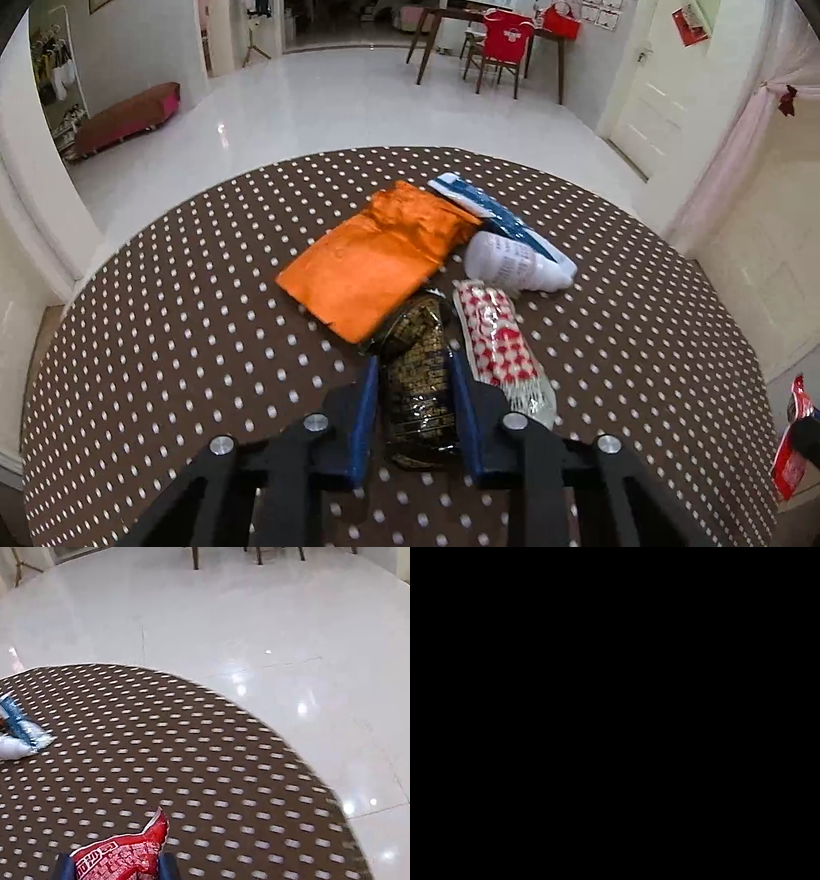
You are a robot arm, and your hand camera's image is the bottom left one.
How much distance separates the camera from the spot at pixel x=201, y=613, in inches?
Depth: 81.3 inches.
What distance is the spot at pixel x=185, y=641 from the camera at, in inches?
It's roughly 71.8 inches from the lens.
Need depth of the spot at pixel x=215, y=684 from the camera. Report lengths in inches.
Around 59.4 inches.
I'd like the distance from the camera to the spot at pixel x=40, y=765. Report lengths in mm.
Close to 238 millimeters.
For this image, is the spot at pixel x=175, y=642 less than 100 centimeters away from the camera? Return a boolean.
False
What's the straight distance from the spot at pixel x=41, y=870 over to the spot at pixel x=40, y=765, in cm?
Around 8.9 centimeters.
